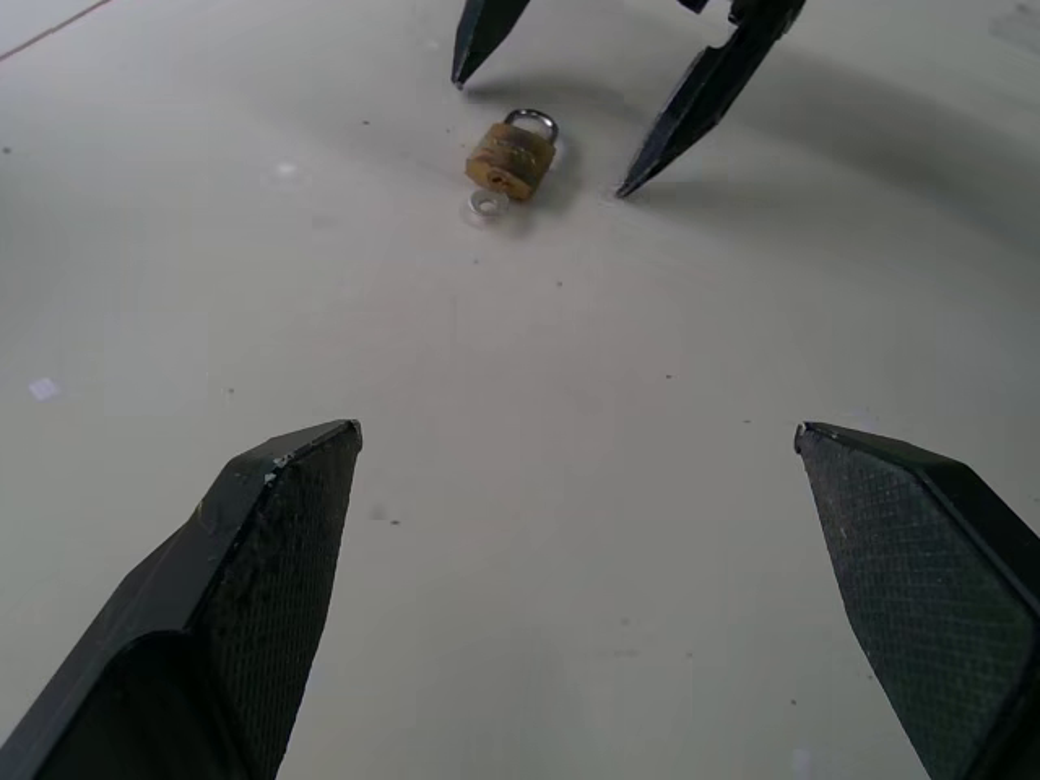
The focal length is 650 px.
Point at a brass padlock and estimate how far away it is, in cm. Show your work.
Location: (511, 161)
Endpoints: (486, 134), (546, 170)
Apparent size = √((546 - 486)² + (170 - 134)²) = 70 px
Real size ≈ 2.3 cm
Depth = focal length × real size / apparent size = 650 × 2.3 / 70 = 21.4 cm
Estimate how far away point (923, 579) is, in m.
0.071
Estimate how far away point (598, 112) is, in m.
0.243
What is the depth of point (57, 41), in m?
0.223
